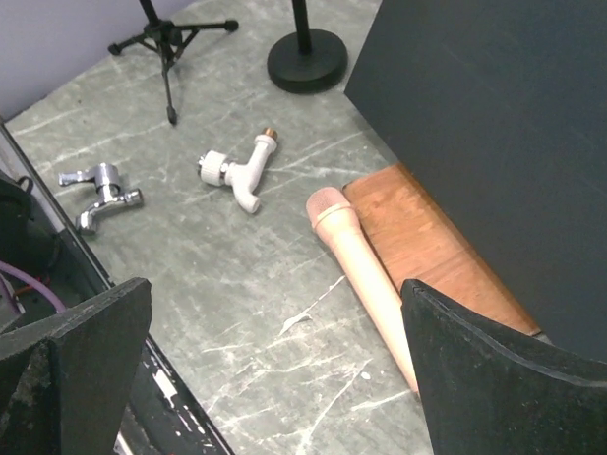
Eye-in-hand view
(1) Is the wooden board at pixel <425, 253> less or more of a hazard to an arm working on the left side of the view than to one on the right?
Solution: Less
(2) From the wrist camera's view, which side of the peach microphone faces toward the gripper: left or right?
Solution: Left
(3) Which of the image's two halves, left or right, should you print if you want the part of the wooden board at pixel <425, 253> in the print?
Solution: Right
